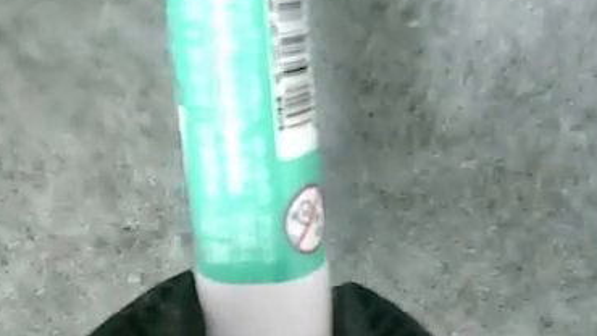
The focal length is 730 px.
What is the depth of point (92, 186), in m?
0.153
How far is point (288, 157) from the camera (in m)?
0.111
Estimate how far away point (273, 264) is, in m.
0.114
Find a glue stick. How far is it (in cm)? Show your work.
Position in the image: (244, 70)
Endpoints: (179, 116), (314, 107)
Size in pixels = √((314 - 179)² + (116 - 107)²) = 135 px
Actual size ≈ 2.1 cm
Depth = focal length × actual size / size in pixels = 730 × 2.1 / 135 = 11.4 cm
